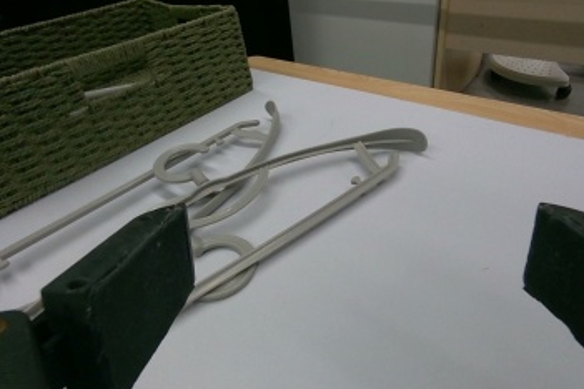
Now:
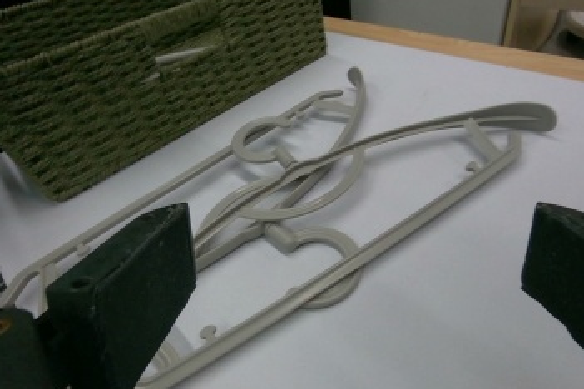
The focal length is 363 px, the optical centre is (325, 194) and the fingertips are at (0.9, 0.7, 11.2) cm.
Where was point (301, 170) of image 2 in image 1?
[212, 187]
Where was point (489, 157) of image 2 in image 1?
[373, 172]
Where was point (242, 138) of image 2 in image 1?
[163, 163]
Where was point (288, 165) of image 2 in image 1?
[201, 183]
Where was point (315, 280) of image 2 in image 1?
[212, 276]
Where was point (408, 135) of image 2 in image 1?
[308, 157]
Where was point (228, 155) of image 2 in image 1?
[151, 177]
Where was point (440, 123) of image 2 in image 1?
[334, 146]
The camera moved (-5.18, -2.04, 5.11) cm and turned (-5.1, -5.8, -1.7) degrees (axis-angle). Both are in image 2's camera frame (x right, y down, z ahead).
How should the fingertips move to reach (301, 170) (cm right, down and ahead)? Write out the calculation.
In image 1: (212, 187)
Lens distortion: small
Without the rotation = (212, 187) rotated by (5.1, 5.8, 1.7) degrees = (251, 152)
Disparity in x = 251 - 301 = -50 px
Pixels from centre = 251 - 325 = -74 px
Depth = (focal length * move right - pixels from centre * move ahead) / disparity = (363 * (-5.18) - (-74) * 5.11) / (-50) = (-1880.34 - (-378.14)) / (-50) = -1502.2 / (-50) = 30.0 cm
Right of the camera = (x - centre x) * depth / focal length = (301 - 325) * 30.0 / 363 = -2.0 cm
Down from the camera = (y - centre y) * depth / focal length = (170 - 194) * 30.0 / 363 = -2.0 cm
Offset = (right, down, depth) - fingertips = (-2.0, -2.0, 30.0) - (0.9, 0.7, 11.2) = (-2.9, -2.7, 18.8) cm
If I closed now, would that point be between the fingertips? no
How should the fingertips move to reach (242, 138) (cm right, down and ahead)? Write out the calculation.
In image 1: (163, 163)
Lens distortion: small
Without the rotation = (163, 163) rotated by (5.1, 5.8, 1.7) degrees = (205, 128)
Disparity in x = 205 - 242 = -37 px
Pixels from centre = 205 - 325 = -120 px
Depth = (focal length * move right - pixels from centre * move ahead) / disparity = (363 * (-5.18) - (-120) * 5.11) / (-37) = (-1880.34 - (-613.2)) / (-37) = -1267.14 / (-37) = 34.2 cm
Right of the camera = (x - centre x) * depth / focal length = (242 - 325) * 34.2 / 363 = -7.8 cm
Down from the camera = (y - centre y) * depth / focal length = (138 - 194) * 34.2 / 363 = -5.3 cm
Offset = (right, down, depth) - fingertips = (-7.8, -5.3, 34.2) - (0.9, 0.7, 11.2) = (-8.7, -6.0, 23.0) cm
If I closed now, would that point be between the fingertips? no
